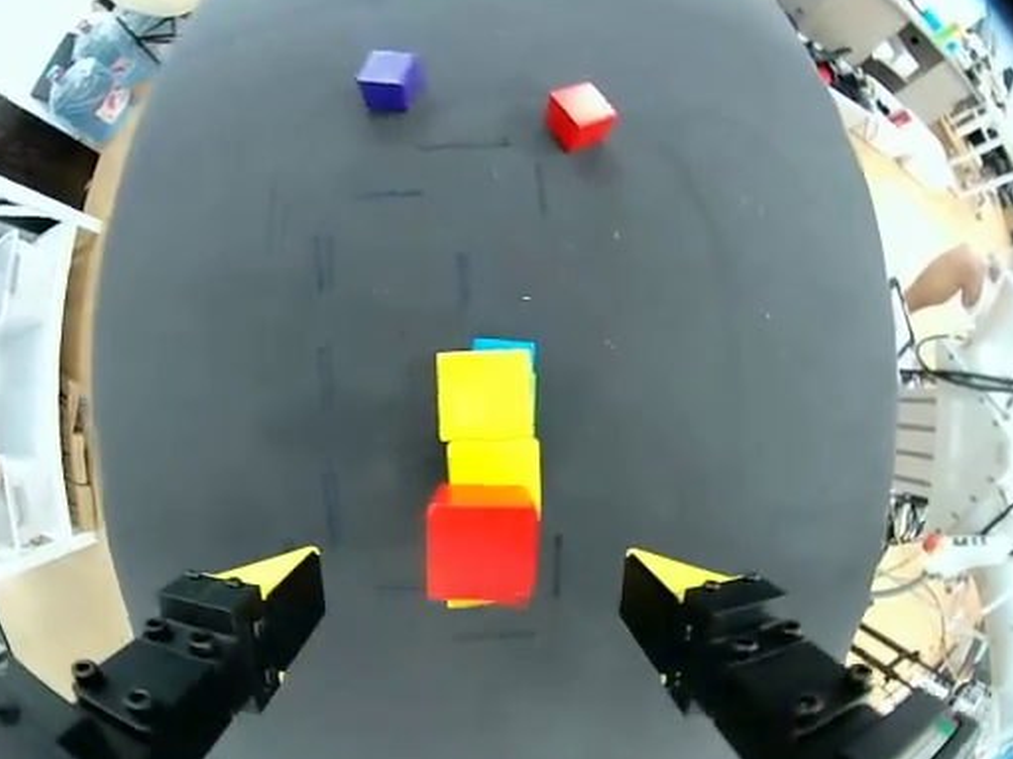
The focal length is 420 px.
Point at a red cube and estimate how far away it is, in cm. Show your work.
Position in the image: (480, 528)
Endpoints: (427, 544), (538, 544)
Apparent size = 538 - 427 = 111 px
Real size: about 3.0 cm
Depth = focal length * real size / apparent size = 420 * 3.0 / 111 = 11.4 cm
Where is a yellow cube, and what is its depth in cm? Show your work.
Position in the image: (484, 385)
Endpoints: (439, 396), (534, 393)
Apparent size = sqrt((534 - 439)^2 + (396 - 393)^2) = 95 px
Real size: about 3.2 cm
Depth = focal length * real size / apparent size = 420 * 3.2 / 95 = 14.1 cm
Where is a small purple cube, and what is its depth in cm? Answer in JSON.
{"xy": [393, 78], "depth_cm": 19.2}
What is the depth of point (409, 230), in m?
0.225
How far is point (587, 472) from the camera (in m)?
0.227
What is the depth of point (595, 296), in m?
0.225
